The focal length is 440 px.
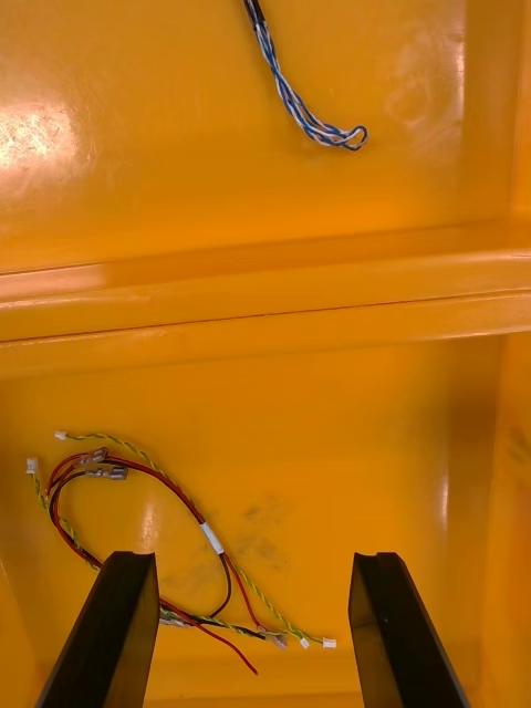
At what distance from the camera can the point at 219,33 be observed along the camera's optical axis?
0.180 meters

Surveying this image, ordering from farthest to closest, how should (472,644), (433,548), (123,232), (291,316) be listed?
(472,644), (433,548), (123,232), (291,316)

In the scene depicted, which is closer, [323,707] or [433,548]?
[433,548]

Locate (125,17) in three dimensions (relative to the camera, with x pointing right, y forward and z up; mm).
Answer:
(-54, 179, 140)

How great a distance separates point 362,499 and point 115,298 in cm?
17.9

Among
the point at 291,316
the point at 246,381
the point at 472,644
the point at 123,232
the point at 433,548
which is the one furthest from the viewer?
the point at 472,644

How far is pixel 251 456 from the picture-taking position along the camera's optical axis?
0.794 ft

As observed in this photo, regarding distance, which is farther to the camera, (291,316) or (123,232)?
(123,232)

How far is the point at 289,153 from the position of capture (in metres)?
0.195

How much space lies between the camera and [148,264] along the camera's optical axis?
0.195m

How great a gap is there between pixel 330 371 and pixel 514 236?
10.1 cm

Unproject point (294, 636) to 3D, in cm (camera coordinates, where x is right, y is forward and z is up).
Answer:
(2.5, 28.3, -18.5)

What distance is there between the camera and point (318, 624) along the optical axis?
0.279 meters

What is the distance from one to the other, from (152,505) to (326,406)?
11.7 cm

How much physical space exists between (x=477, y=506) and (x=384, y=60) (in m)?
0.235

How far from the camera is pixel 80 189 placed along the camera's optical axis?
0.201m

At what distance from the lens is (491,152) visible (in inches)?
7.63

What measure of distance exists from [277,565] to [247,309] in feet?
0.605

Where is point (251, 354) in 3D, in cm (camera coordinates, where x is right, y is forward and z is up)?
(-0.2, 15.8, 0.0)

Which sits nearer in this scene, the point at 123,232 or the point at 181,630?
the point at 123,232

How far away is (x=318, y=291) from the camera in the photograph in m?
0.150

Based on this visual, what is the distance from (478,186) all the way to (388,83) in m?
0.061

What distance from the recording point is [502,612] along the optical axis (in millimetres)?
251
